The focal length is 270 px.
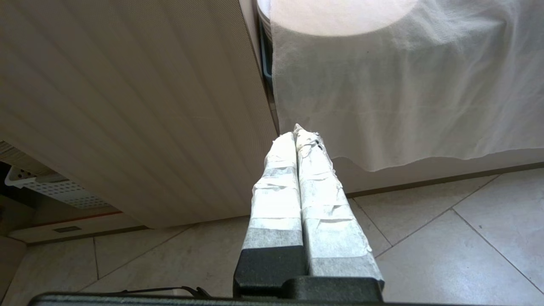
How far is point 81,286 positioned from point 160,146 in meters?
0.60

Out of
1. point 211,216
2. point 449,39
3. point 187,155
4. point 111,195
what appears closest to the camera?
point 449,39

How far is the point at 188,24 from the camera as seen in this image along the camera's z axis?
288 millimetres

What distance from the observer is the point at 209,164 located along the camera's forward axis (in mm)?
514

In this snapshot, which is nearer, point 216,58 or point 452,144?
point 216,58

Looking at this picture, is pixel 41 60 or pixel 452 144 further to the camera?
pixel 452 144

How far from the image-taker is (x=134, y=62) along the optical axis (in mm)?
319

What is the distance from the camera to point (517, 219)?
2.104 feet

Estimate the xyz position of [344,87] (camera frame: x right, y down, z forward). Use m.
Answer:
(0.100, -0.094, 0.395)

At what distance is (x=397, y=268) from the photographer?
0.63m

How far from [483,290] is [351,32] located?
0.61 metres

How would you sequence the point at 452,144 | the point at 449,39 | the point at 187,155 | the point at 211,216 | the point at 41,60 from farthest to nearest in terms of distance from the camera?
the point at 211,216
the point at 452,144
the point at 187,155
the point at 449,39
the point at 41,60

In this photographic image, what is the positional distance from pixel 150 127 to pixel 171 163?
4.10 inches

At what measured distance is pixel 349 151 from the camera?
20.26 inches

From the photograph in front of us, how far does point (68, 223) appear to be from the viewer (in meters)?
0.74

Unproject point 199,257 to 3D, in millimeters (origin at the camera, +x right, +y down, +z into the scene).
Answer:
(-202, 283, 733)

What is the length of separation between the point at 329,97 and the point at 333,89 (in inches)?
0.53

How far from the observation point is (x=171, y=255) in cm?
75.2

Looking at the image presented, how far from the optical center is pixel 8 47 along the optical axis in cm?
28.8

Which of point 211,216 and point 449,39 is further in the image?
point 211,216

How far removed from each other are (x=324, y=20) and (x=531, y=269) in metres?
0.69

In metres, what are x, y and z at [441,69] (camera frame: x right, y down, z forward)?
(0.242, -0.120, 0.393)

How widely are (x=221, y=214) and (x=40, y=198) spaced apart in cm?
61.9
